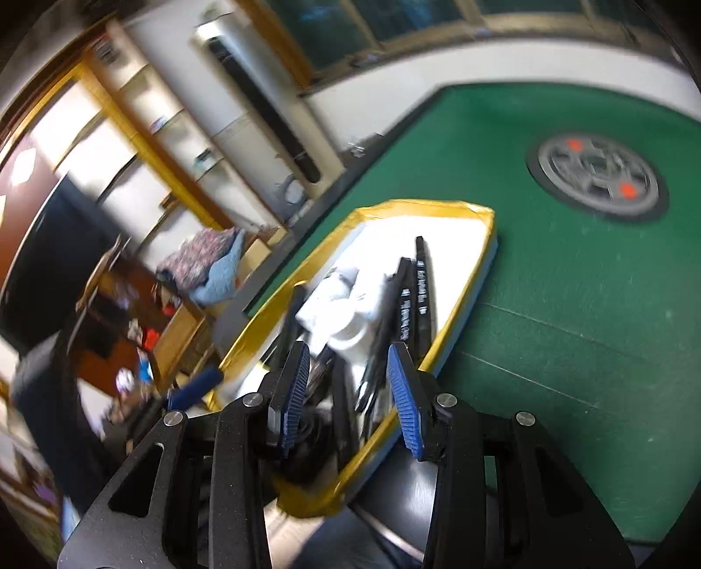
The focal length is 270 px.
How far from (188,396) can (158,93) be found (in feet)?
6.327

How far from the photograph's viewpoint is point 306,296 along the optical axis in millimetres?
294

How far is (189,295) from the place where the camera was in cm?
129.8

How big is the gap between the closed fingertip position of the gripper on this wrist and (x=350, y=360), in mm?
98

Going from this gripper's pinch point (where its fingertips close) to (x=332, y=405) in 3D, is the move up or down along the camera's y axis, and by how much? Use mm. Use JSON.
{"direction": "down", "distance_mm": 60}

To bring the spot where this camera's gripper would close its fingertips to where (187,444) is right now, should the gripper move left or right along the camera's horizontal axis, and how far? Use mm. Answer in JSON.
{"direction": "left", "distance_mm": 47}

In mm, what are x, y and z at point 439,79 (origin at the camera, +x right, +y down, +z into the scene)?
(480, -1074, 1042)

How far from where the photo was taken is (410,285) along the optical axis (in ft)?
0.798

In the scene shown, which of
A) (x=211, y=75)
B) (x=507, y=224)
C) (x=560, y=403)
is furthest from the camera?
(x=211, y=75)

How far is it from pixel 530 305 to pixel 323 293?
195 mm

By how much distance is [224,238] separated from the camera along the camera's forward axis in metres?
1.510

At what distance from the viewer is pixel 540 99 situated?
1.221 feet

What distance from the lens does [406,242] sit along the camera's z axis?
299 millimetres

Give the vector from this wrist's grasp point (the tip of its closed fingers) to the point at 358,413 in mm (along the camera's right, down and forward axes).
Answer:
(8, 64, 67)

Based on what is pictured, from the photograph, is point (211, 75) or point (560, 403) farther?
point (211, 75)

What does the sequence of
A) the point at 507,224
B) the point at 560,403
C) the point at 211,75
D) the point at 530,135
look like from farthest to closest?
the point at 211,75, the point at 530,135, the point at 507,224, the point at 560,403

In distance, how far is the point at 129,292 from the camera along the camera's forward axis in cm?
100.3

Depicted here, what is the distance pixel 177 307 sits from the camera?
1192mm

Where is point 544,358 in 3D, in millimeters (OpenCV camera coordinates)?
(151, 55, 161)

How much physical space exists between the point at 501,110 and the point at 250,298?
1.976ft

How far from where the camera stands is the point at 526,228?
235 millimetres

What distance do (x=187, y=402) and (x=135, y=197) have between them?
5.829ft

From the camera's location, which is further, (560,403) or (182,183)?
(182,183)

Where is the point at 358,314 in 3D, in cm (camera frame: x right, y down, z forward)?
(0.9, 2.1, 20.2)

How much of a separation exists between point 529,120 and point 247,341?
584 millimetres

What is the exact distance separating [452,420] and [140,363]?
187.8 cm

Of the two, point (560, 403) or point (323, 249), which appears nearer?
point (560, 403)
